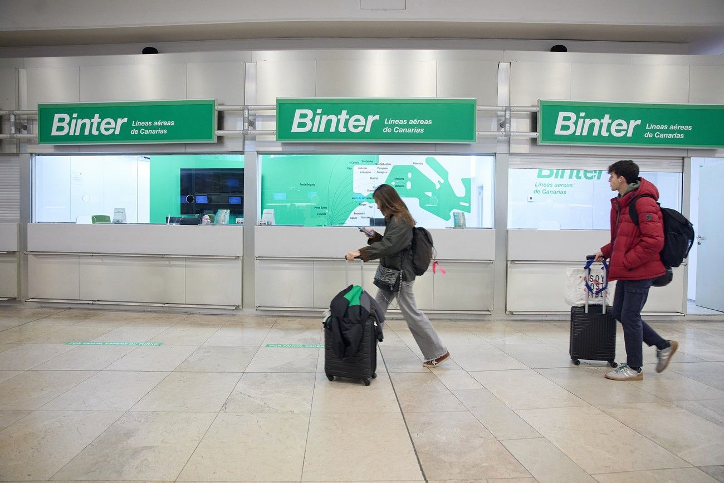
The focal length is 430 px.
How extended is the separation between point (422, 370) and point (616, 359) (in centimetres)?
216

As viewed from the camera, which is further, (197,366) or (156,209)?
(156,209)

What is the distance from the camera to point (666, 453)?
8.19 ft

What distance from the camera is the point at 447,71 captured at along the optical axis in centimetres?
658

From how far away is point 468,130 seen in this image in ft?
21.1

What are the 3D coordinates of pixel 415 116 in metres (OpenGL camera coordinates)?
(0.80, 1.87, -6.45)

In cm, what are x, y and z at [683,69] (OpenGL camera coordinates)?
(496, 264, -666)

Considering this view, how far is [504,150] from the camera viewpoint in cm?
669

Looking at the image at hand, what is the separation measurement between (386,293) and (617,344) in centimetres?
311

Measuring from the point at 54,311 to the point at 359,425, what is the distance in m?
6.35

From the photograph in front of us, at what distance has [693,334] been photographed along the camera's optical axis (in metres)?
5.88

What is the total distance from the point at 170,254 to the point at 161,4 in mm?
4113

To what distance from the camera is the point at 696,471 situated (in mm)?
2303

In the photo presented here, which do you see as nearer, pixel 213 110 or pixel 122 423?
pixel 122 423

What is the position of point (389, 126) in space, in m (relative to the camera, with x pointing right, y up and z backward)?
(0.40, 1.72, -6.47)

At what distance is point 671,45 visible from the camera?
294 inches

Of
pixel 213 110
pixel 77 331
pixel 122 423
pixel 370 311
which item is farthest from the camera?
pixel 213 110

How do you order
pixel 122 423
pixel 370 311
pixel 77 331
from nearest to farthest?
1. pixel 122 423
2. pixel 370 311
3. pixel 77 331

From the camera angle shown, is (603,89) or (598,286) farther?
(603,89)

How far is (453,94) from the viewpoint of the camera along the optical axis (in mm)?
6598

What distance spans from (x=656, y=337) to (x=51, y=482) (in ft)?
15.3

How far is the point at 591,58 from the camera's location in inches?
261

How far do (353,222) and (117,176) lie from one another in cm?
417
